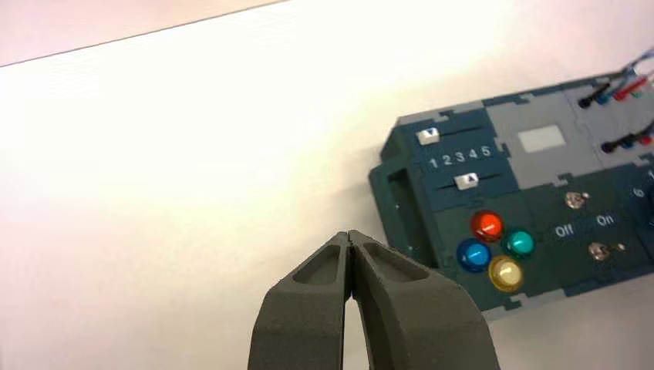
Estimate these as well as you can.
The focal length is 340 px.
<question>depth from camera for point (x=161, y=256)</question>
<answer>395 millimeters.</answer>
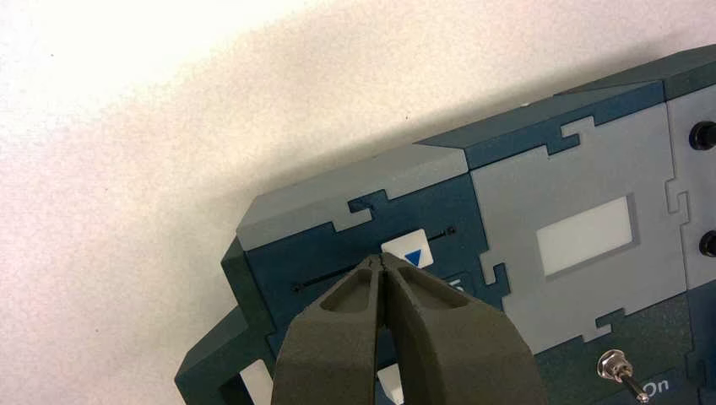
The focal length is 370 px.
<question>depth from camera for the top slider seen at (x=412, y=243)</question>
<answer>155 millimeters.</answer>
